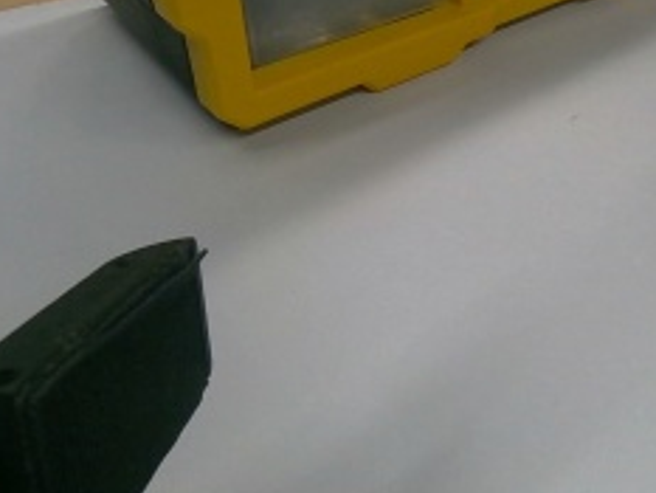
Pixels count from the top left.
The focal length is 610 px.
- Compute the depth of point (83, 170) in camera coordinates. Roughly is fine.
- 25 cm
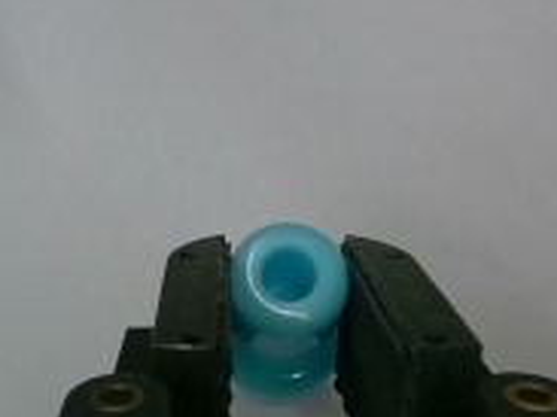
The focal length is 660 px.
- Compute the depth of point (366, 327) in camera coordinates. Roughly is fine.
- 9 cm
